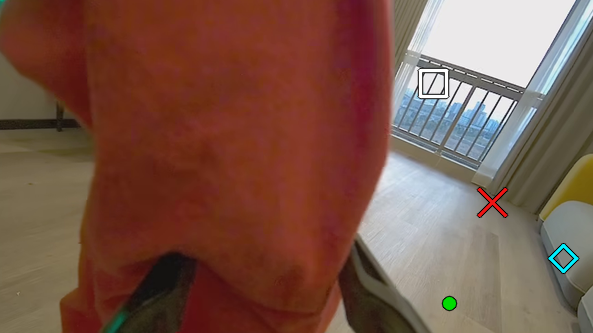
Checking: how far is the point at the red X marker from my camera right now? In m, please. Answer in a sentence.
The camera is separated from the point at the red X marker by 2.93 metres.
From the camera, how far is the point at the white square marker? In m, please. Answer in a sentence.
From where the picture was taken, the point at the white square marker is about 3.54 metres away.
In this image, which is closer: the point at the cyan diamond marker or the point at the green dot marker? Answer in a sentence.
Of the point at the cyan diamond marker and the point at the green dot marker, nearest the camera position is the point at the green dot marker.
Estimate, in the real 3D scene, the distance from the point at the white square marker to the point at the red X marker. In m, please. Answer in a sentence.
The distance of the point at the white square marker from the point at the red X marker is about 1.30 metres.
